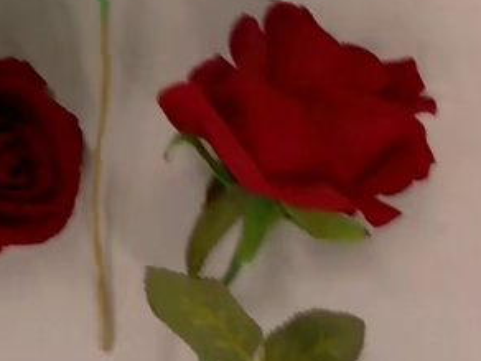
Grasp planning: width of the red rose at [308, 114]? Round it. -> I'd put it at 6 cm.
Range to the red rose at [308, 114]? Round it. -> 20 cm from the camera.
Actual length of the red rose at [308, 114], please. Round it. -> around 8 cm
